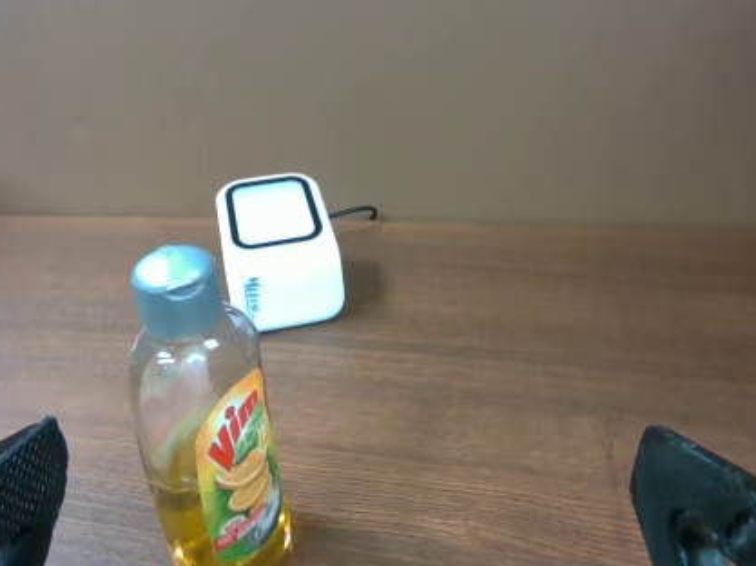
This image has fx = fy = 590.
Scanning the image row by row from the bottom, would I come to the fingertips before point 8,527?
no

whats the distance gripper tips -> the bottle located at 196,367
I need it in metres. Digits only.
0.15

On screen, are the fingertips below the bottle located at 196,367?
yes

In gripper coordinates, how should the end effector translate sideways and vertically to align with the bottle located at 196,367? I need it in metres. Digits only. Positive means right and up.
-0.06, -0.07

